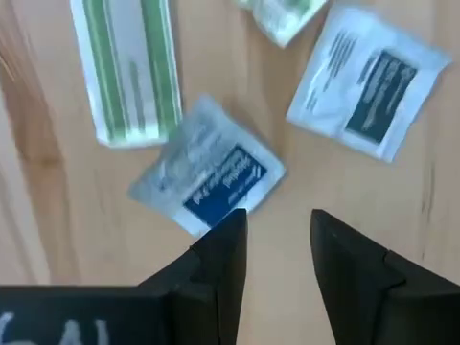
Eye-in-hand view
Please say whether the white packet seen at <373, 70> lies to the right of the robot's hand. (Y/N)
Y
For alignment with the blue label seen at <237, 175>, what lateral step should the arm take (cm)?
Roughly 1.8 cm left for the blue label seen at <237, 175>.
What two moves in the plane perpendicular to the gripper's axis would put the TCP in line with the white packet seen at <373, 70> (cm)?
The sideways and vertical offset from the gripper's axis to the white packet seen at <373, 70> is 4.2 cm right and 5.2 cm up.
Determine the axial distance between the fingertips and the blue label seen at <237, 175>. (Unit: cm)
I'd say 3.3 cm.
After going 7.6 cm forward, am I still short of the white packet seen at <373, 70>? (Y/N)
N
